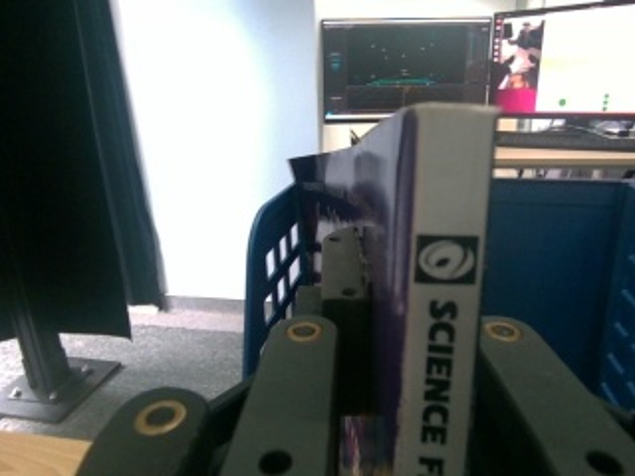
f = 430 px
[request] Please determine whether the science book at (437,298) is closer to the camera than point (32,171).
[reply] Yep.
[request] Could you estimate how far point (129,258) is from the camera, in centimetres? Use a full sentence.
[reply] The camera sees point (129,258) at a depth of 182.3 centimetres.
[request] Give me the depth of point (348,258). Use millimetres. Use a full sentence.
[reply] In this image, the depth of point (348,258) is roughly 93 millimetres.
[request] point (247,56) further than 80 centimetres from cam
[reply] Yep.
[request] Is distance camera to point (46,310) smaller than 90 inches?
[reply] Yep.
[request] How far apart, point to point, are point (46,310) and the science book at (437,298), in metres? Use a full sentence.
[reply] From point (46,310) to the science book at (437,298) it is 1.619 metres.
